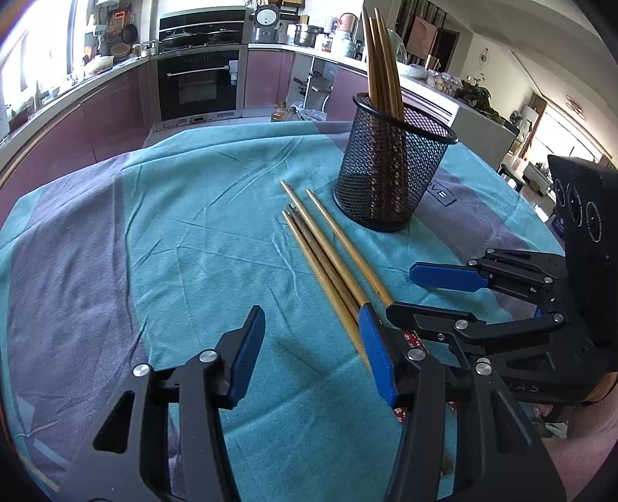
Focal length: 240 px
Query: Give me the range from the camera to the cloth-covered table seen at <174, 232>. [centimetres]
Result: 15.8 centimetres
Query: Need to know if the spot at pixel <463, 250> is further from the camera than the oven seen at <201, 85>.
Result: No
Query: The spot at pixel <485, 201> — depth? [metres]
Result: 0.291 metres
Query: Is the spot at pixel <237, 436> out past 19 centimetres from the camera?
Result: No
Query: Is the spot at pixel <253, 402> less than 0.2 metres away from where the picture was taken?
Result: Yes
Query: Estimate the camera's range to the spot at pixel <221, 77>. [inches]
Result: 67.0 inches
